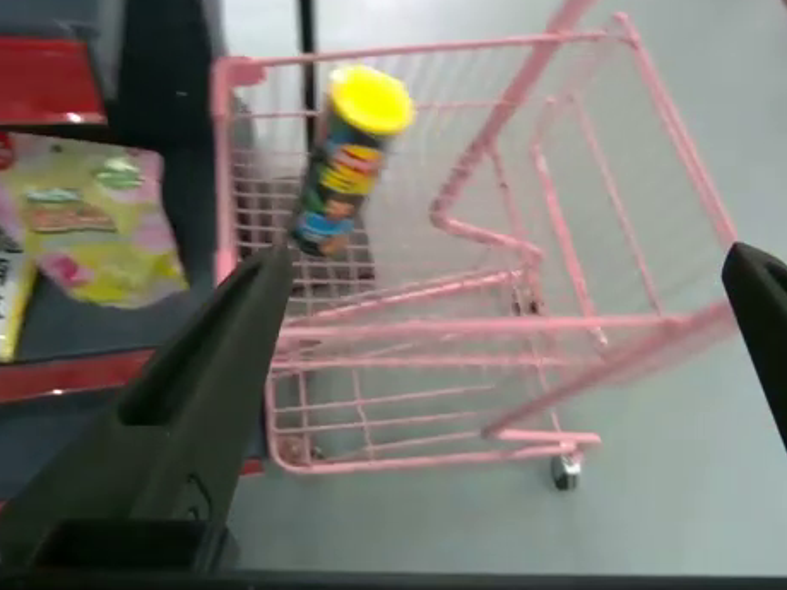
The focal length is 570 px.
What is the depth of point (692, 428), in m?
1.313
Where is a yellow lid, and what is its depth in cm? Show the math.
Position in the image: (370, 96)
Edges: (332, 81), (411, 121)
Size in pixels = sqrt((411 - 332)^2 + (121 - 81)^2) = 89 px
Physical size ≈ 7.0 cm
Distance from the camera = focal length * physical size / size in pixels = 570 * 7.0 / 89 = 44.8 cm
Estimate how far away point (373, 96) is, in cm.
46.5
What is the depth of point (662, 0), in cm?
212.4
